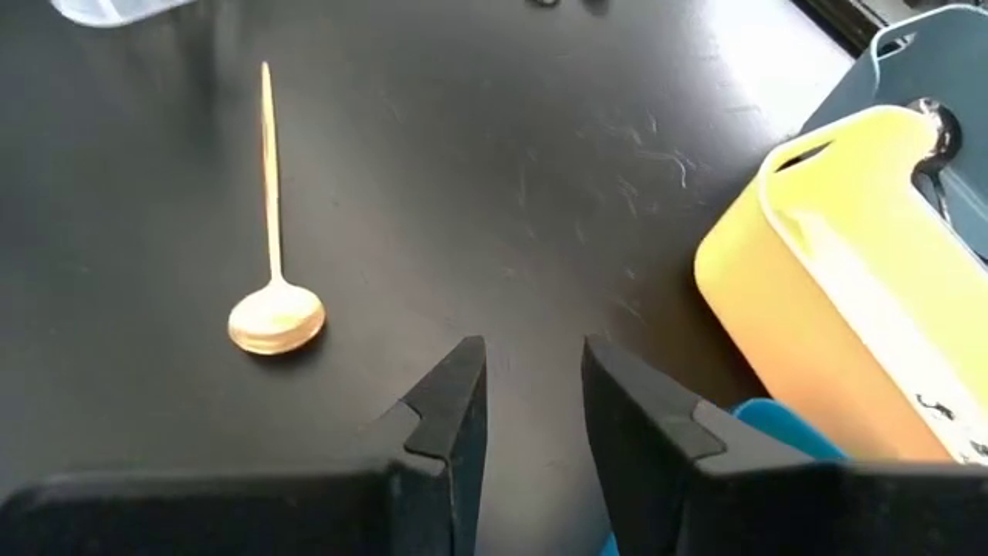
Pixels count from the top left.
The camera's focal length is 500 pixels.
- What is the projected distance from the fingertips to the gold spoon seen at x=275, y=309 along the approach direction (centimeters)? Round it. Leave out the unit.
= 11
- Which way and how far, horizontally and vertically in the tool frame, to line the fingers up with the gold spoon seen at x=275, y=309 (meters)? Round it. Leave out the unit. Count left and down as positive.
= [0.11, 0.04]
